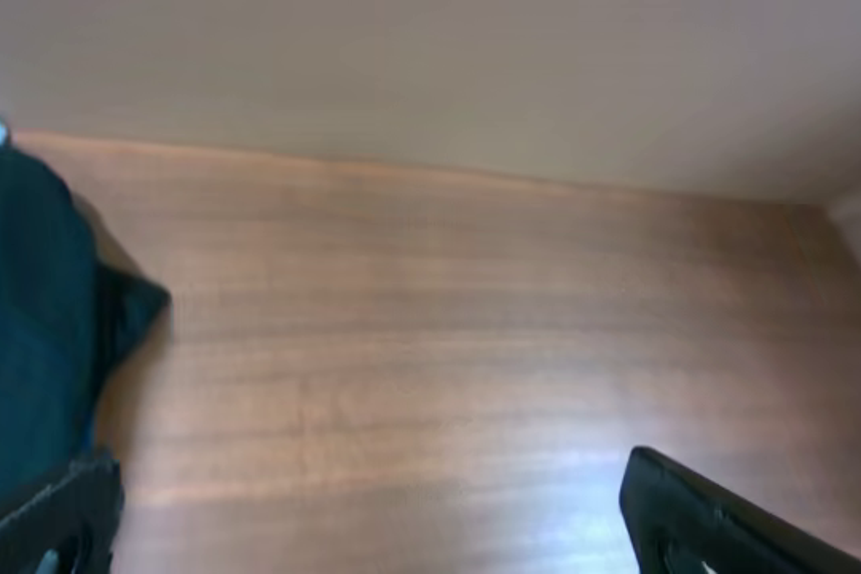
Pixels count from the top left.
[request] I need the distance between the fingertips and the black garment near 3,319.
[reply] 35.5 centimeters.
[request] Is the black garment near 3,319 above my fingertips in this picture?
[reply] Yes.
